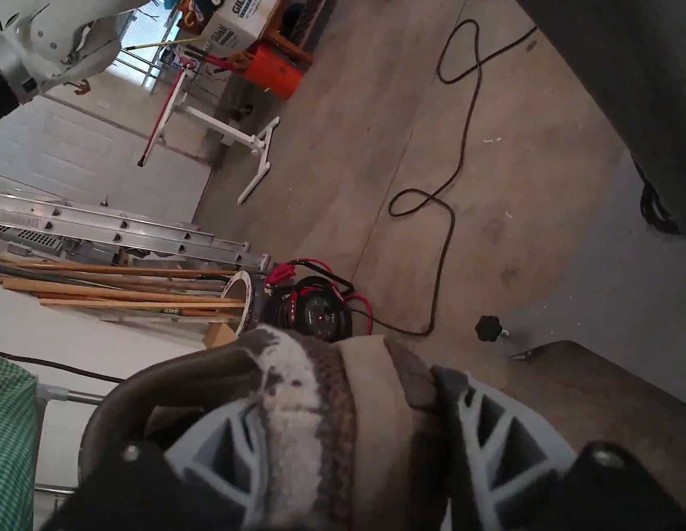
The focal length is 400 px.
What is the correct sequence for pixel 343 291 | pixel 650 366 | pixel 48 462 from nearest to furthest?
pixel 650 366 < pixel 48 462 < pixel 343 291

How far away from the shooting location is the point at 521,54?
117.9cm

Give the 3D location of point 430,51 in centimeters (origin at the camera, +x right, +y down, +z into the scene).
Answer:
(36.4, -91.2, 161.8)

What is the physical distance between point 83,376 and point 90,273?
2.507ft

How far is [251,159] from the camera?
3.175 metres

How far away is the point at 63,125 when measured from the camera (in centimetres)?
332.3

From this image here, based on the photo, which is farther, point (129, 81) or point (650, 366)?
point (129, 81)

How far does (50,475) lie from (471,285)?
3.454 feet

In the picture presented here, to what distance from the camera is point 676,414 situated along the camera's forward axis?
59.7cm

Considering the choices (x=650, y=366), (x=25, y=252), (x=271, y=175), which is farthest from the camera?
(x=271, y=175)

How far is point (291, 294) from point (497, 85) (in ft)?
3.196

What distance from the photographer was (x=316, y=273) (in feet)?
4.814

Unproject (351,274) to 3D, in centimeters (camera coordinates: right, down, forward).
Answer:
(3.5, 3.6, 157.2)

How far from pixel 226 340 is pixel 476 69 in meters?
1.373

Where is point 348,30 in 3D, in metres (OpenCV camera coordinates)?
(0.027, -1.503, 2.451)

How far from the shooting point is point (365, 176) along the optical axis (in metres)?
1.730

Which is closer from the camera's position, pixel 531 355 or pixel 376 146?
pixel 531 355

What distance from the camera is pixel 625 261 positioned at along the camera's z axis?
2.265 feet

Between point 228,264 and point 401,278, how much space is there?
4.043ft

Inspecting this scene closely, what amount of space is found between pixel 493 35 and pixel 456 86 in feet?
0.714

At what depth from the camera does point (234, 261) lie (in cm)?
224.2

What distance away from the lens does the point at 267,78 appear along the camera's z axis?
2.785m

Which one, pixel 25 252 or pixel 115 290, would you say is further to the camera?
pixel 25 252
